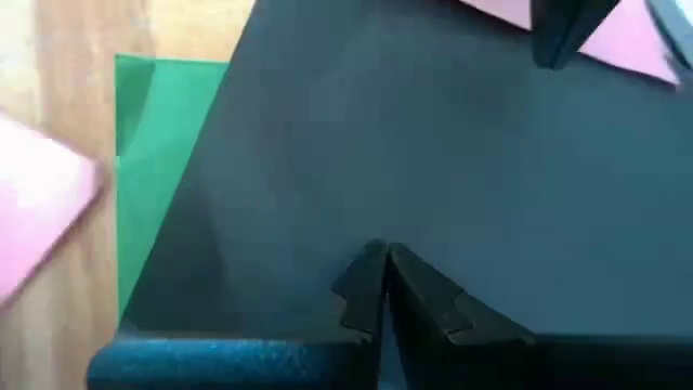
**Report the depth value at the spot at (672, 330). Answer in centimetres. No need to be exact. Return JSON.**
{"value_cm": 14}

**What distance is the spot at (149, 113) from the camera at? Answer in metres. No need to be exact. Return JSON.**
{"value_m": 0.10}

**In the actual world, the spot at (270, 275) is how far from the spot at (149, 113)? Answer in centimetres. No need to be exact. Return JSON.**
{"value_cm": 6}

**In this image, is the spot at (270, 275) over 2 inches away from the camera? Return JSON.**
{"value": true}

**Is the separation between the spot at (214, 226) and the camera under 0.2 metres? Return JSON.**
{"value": true}

